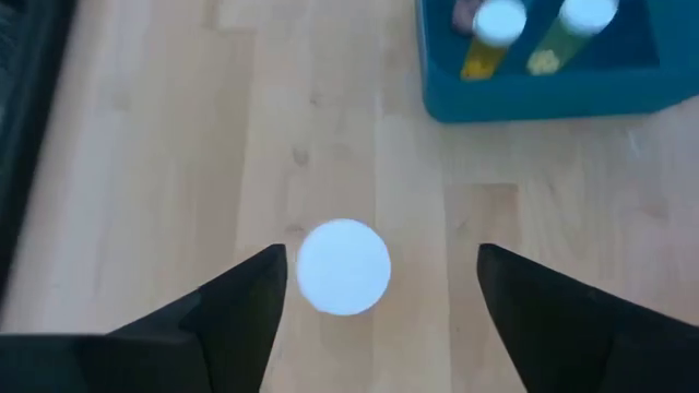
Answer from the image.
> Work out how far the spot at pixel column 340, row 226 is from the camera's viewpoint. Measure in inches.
6.7 inches
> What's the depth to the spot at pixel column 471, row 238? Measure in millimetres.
228 millimetres
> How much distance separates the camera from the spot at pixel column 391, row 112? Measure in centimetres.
25.3 centimetres
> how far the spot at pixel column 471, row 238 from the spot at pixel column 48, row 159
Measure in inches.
12.4 inches
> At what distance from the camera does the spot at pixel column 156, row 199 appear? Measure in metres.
0.252 metres
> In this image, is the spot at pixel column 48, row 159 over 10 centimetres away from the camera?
yes
